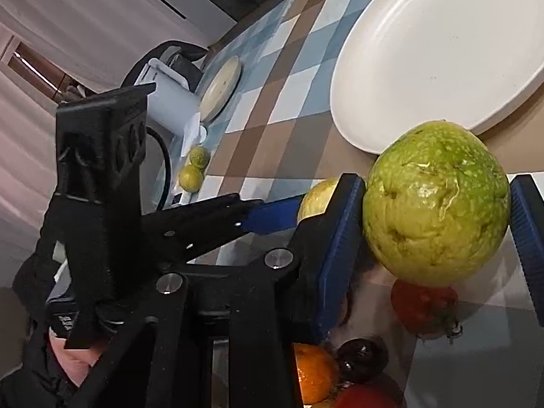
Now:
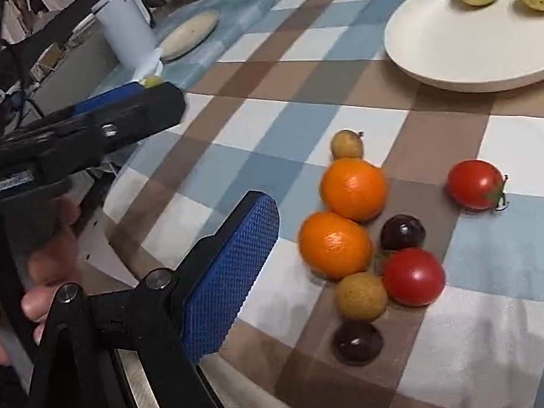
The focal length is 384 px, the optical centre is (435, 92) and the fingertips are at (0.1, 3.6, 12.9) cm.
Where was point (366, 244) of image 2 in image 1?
[329, 373]
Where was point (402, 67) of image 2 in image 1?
[346, 135]
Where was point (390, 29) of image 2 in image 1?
[336, 78]
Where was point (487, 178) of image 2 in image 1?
[428, 303]
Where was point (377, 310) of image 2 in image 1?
out of view
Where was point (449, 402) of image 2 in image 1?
out of view
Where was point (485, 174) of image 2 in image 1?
[425, 299]
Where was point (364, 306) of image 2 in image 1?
out of view
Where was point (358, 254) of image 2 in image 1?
[314, 389]
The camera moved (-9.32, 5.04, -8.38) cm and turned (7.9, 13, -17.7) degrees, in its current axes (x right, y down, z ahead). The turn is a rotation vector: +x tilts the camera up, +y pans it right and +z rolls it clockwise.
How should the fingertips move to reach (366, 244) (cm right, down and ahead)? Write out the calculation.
Same point in image 1: (329, 373)
Lens distortion: too large to triangulate
Estimated depth ~ 19.0 cm
Right of the camera ~ -3.7 cm
Down from the camera ~ 8.0 cm
Offset = (right, down, depth) - fingertips = (-3.7, 8.0, 19.0) - (0.1, 3.6, 12.9) = (-3.8, 4.4, 6.1) cm
Between the fingers? no
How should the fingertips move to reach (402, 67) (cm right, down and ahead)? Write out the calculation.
Same point in image 1: (346, 135)
Lens distortion: small
With the camera's turn undone = (346, 135) rotated by (-7.9, -13, 17.7) degrees = (227, 148)
Parallax in x = 227 - 402 = -175 px
Pixels from centre = 227 - 435 = -208 px
Depth = (focal length * move right - pixels from centre * move ahead) / parallax = (384 * (-9.32) - (-208) * (-8.38)) / (-175) = (-3578.88 - 1743.04) / (-175) = -5321.92 / (-175) = 30.4 cm
Right of the camera = (x - centre x) * depth / focal length = (402 - 435) * 30.4 / 384 = -2.6 cm
Down from the camera = (y - centre y) * depth / focal length = (67 - 92) * 30.4 / 384 = -2.0 cm
Offset = (right, down, depth) - fingertips = (-2.6, -2.0, 30.4) - (0.1, 3.6, 12.9) = (-2.7, -5.6, 17.5) cm
Between the fingers? no
